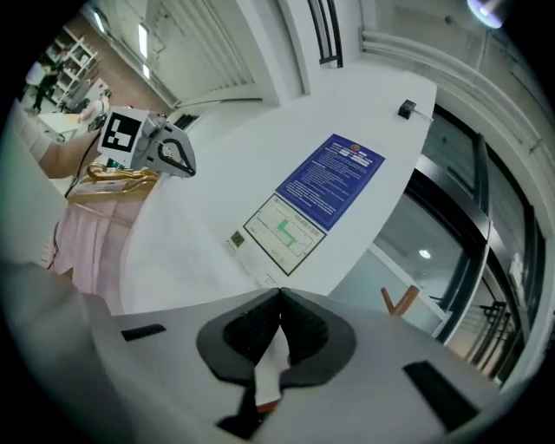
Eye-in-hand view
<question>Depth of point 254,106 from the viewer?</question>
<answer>1002 mm</answer>
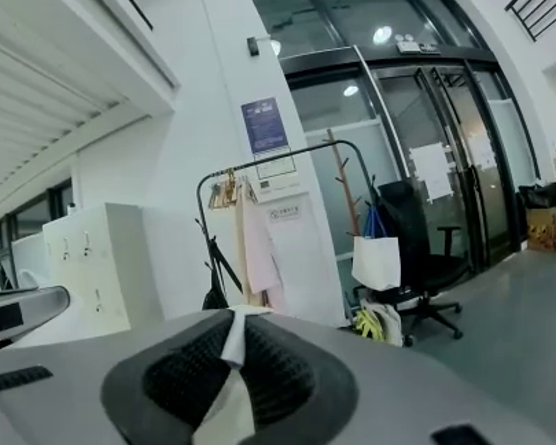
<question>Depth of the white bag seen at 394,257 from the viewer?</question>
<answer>1077 mm</answer>
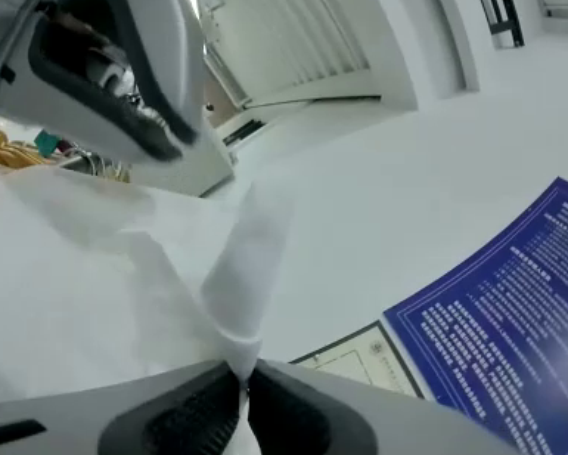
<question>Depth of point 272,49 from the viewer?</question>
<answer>2210 mm</answer>
